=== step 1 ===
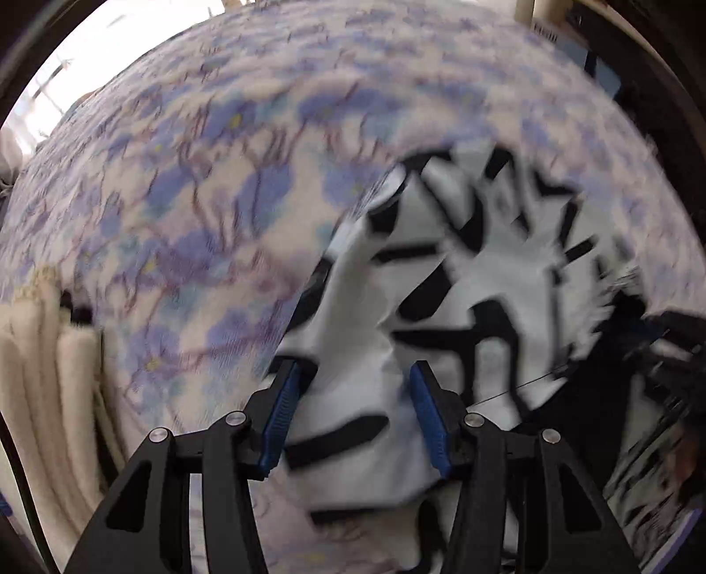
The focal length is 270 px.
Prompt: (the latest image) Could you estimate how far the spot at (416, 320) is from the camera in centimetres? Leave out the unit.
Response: 11.9

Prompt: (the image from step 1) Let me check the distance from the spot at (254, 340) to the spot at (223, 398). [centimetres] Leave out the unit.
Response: 3.3

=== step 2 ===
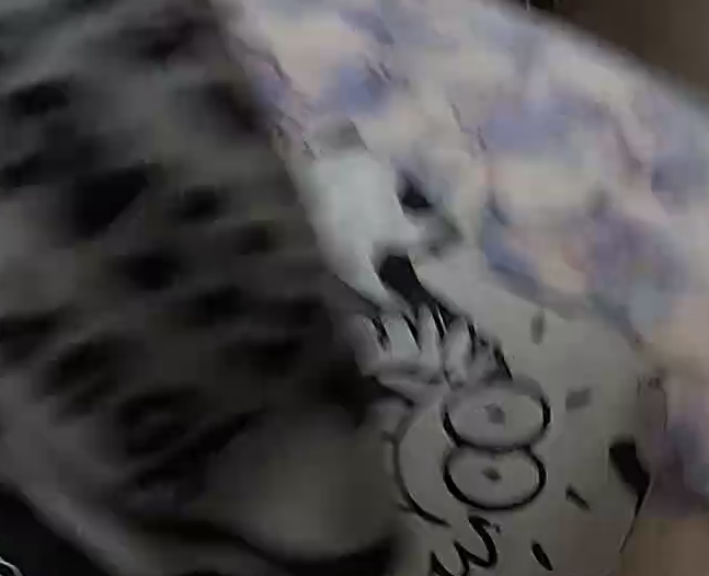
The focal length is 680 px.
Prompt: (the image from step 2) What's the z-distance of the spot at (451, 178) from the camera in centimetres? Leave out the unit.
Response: 30.5

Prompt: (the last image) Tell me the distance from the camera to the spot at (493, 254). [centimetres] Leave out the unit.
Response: 26.9

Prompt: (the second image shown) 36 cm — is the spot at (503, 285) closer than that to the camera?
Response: Yes.

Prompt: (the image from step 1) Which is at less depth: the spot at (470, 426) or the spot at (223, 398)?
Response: spot at (470, 426)

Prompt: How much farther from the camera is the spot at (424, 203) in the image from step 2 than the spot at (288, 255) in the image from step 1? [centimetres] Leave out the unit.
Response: 16.0

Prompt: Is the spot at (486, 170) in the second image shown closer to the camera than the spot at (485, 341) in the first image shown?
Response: No.

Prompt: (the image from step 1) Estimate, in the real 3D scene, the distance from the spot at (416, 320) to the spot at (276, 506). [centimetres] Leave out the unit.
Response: 11.5

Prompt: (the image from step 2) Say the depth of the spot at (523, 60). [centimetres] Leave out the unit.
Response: 37.0

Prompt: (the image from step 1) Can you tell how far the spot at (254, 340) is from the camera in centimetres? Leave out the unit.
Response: 11.9

